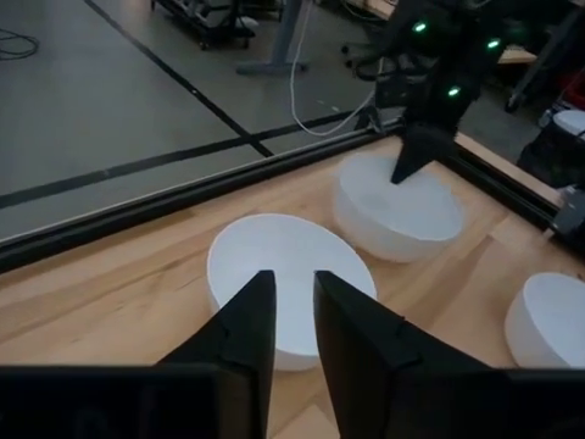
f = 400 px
Need depth of the spot at pixel x=129, y=331 from the camera. I need it in meters. Tell me briefly.
Answer:
About 0.33m from the camera.
Need depth of the spot at pixel x=70, y=61 from the camera. I need it in meters. Tell me briefly.
Answer:
About 2.33m from the camera.
Need depth of the spot at pixel x=121, y=32 from the camera. I need it in meters. Tell me briefly.
Answer:
About 2.82m from the camera.
Need depth of the spot at pixel x=289, y=122 from the camera. I need it in meters. Tell me briefly.
Answer:
About 2.51m from the camera.
